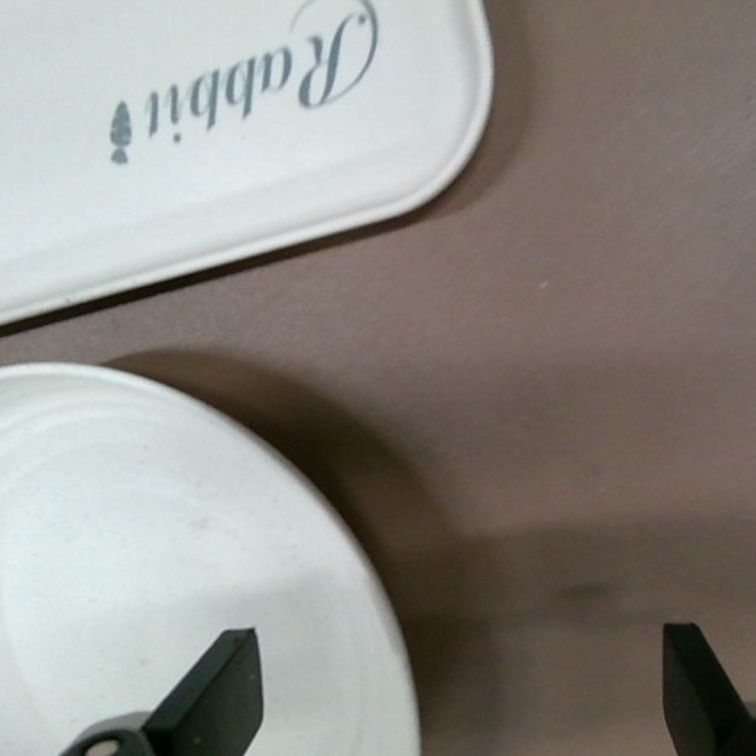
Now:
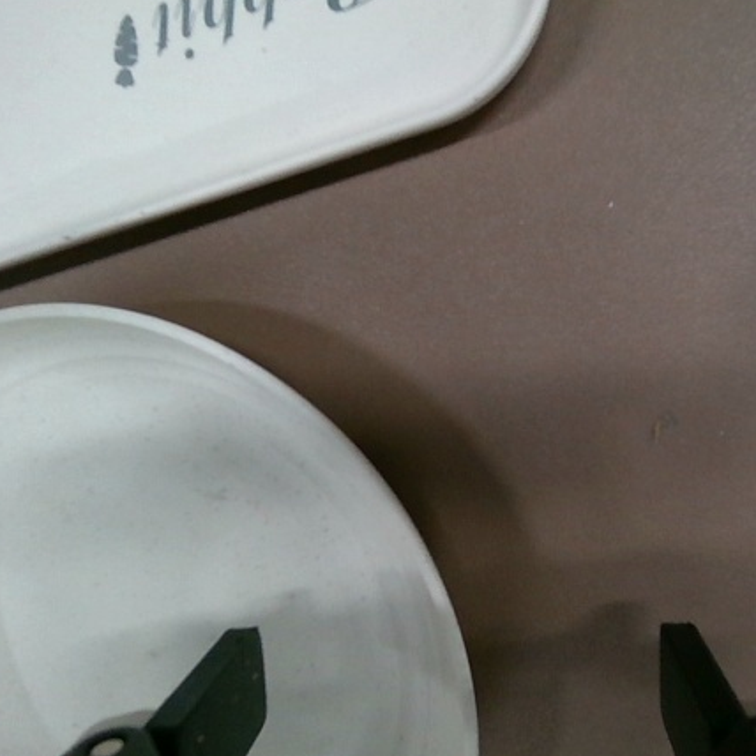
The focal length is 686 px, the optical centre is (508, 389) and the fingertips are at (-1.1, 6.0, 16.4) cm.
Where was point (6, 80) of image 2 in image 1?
[13, 153]
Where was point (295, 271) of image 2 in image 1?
[266, 332]
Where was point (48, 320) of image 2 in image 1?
[46, 376]
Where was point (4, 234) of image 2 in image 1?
[10, 289]
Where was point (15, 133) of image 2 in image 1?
[20, 200]
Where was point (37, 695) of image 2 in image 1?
[38, 694]
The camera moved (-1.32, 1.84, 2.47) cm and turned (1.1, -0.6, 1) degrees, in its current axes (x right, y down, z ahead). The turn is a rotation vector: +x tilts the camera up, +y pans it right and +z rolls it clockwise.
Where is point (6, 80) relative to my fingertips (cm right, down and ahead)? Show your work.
In image 1: (13, 153)
Lens distortion: small
Without the rotation = (13, 153) rotated by (-1.1, 0.6, -1) degrees = (23, 178)
Parallax in y = 178 - 80 = 98 px
Pixels from centre = 178 - 389 = -211 px
Depth = (focal length × move down - pixels from centre × move ahead) / parallax = (686 × 1.84 - (-211) × 2.47) / 98 = (1262.24 - (-521.17)) / 98 = 1783.41 / 98 = 18.2 cm
Right of the camera ≈ -13.5 cm
Down from the camera ≈ -8.3 cm
Offset = (right, down, depth) - fingertips = (-13.5, -8.3, 18.2) - (-1.1, 6.0, 16.4) = (-12.4, -14.3, 1.8) cm
Between the fingers? no
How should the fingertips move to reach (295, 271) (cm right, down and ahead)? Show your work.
In image 1: (266, 332)
Lens distortion: small
Without the rotation = (266, 332) rotated by (-1.1, 0.6, -1) degrees = (274, 350)
Parallax in y = 350 - 271 = 79 px
Pixels from centre = 350 - 389 = -39 px
Depth = (focal length × move down - pixels from centre × move ahead) / parallax = (686 × 1.84 - (-39) × 2.47) / 79 = (1262.24 - (-96.33)) / 79 = 1358.57 / 79 = 17.2 cm
Right of the camera = (x - centre x) × depth / focal length = (295 - 508) × 17.2 / 686 = -5.3 cm
Down from the camera = (y - centre y) × depth / focal length = (271 - 389) × 17.2 / 686 = -3.0 cm
Offset = (right, down, depth) - fingertips = (-5.3, -3.0, 17.2) - (-1.1, 6.0, 16.4) = (-4.2, -9.0, 0.8) cm
Between the fingers? no
